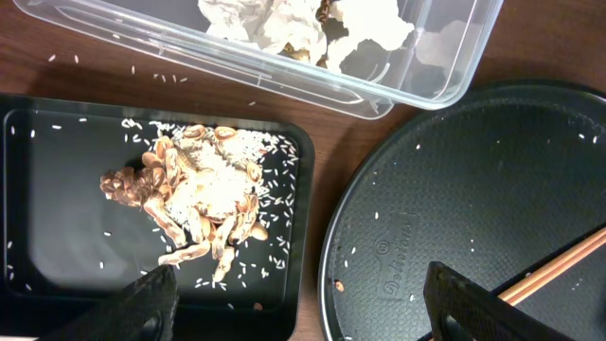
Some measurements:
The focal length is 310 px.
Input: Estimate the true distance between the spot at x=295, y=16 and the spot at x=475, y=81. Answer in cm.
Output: 18.1 cm
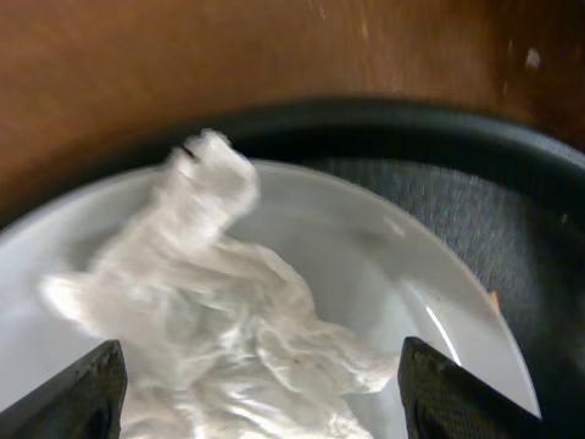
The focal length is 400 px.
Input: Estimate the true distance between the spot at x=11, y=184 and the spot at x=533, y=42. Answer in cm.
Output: 20.9 cm
